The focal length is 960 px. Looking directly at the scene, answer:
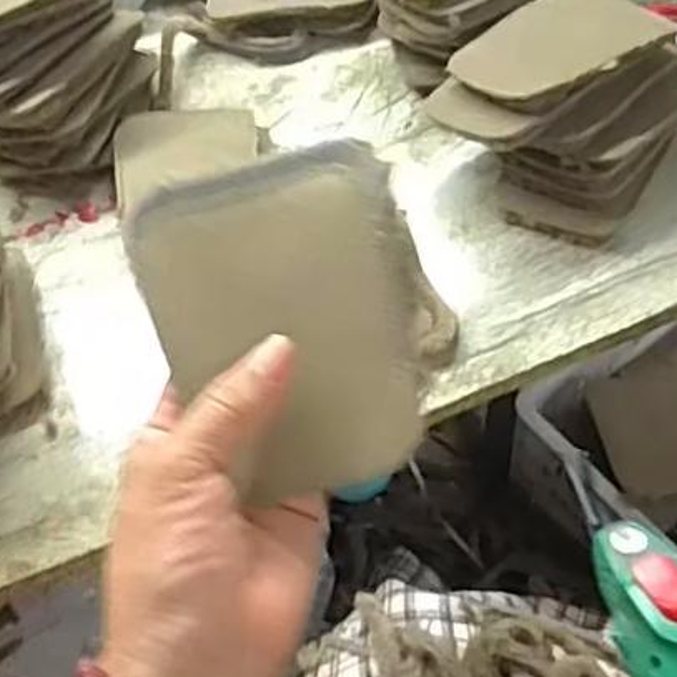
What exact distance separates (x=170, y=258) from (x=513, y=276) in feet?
0.823

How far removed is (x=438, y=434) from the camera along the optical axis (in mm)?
1148

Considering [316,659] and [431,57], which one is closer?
[316,659]

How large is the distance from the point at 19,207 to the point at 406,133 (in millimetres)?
251

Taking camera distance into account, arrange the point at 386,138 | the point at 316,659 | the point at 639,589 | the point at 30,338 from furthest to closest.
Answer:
the point at 386,138, the point at 30,338, the point at 316,659, the point at 639,589

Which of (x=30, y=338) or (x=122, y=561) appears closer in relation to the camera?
(x=122, y=561)

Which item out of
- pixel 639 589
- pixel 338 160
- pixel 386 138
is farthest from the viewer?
pixel 386 138

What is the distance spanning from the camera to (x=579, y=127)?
0.523 metres

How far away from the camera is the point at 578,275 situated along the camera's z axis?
542mm

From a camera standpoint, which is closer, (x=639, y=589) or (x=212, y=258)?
(x=639, y=589)

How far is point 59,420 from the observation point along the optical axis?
0.507 metres

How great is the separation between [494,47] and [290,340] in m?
0.305

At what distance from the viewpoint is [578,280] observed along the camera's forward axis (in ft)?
1.768

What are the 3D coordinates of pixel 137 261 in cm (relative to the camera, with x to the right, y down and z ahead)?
(-7.7, -2.9, 36.3)

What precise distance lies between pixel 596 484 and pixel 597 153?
15.50 inches

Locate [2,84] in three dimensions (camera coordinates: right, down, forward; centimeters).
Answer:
(-19.6, -14.8, 55.2)

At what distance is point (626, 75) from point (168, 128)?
27.8 centimetres

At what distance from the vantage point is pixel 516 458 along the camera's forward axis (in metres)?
0.979

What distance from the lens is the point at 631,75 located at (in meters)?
0.528

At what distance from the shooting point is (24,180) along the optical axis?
60.2 centimetres

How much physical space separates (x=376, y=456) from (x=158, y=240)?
0.376 ft

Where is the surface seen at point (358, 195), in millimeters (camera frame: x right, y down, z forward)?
(7, -52, 348)

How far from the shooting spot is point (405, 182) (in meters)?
0.591
